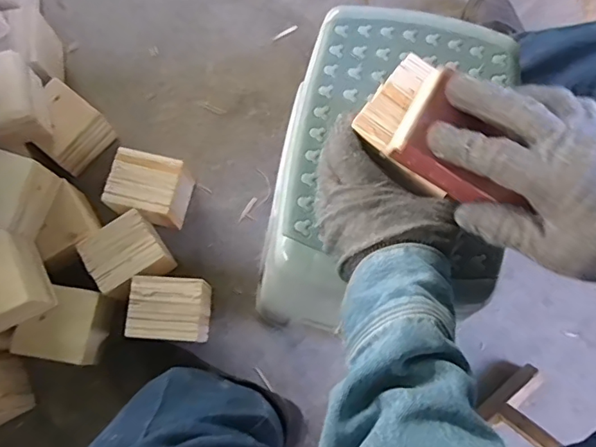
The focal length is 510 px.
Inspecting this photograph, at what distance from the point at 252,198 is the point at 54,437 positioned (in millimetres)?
441

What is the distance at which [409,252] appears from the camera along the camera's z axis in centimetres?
37.2

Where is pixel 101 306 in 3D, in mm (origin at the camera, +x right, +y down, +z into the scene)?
(-279, 118, 724)

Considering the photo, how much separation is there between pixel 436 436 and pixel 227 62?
0.725m

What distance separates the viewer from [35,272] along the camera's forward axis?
0.647 meters

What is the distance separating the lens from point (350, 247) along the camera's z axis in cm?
39.9

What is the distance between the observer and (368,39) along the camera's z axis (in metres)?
0.527

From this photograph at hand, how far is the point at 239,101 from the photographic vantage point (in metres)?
0.836

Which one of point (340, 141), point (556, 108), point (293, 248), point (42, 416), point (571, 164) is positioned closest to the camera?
point (571, 164)

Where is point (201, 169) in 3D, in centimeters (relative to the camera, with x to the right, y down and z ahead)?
(-15.4, -8.5, 81.4)

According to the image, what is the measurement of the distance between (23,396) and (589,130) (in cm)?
74.5

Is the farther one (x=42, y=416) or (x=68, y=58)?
(x=68, y=58)

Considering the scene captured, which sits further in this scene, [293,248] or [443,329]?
[293,248]

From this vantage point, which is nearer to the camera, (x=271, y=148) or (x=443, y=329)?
(x=443, y=329)

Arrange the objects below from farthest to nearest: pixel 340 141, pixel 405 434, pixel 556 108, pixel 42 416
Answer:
pixel 42 416 → pixel 340 141 → pixel 556 108 → pixel 405 434

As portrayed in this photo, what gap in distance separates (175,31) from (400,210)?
2.138 ft

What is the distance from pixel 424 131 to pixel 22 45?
26.79 inches

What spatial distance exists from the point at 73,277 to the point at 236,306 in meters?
0.229

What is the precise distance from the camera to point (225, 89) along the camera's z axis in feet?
2.756

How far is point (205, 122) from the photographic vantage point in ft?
2.708

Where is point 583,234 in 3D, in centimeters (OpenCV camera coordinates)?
(17.3, 0.7, 31.0)

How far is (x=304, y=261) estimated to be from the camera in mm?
480

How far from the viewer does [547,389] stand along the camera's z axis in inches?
28.49
